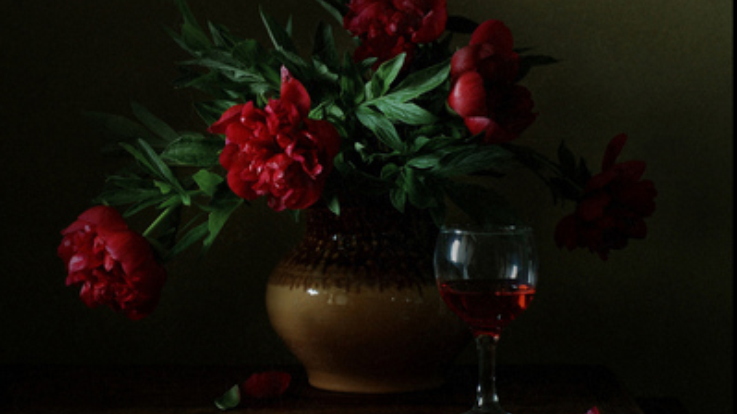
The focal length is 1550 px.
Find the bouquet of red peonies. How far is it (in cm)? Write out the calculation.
Position in the image: (342, 130)
Edge pixels: (65, 230), (625, 135)
Size in pixels = √((625 − 65)² + (230 − 135)²) = 568 px
Actual size ≈ 47.4 cm
Distance = focal length × actual size ÷ size in pixels = 1550 × 47.4 ÷ 568 = 129.3 cm
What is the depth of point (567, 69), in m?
1.62
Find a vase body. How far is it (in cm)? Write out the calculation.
Position in the image: (364, 302)
Edge pixels: (307, 211), (425, 389)
Size in pixels = √((425 − 307)² + (389 − 211)²) = 214 px
Actual size ≈ 18.4 cm
Distance = focal length × actual size ÷ size in pixels = 1550 × 18.4 ÷ 214 = 133.3 cm
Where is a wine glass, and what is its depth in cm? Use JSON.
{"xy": [486, 307], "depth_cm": 124.1}
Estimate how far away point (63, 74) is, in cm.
161.7
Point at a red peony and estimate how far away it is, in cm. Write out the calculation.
Position in the image: (277, 148)
Edge pixels: (252, 102), (300, 209)
Size in pixels = √((300 − 252)² + (209 − 102)²) = 117 px
Actual size ≈ 9.2 cm
Distance = focal length × actual size ÷ size in pixels = 1550 × 9.2 ÷ 117 = 121.9 cm
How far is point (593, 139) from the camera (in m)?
1.62
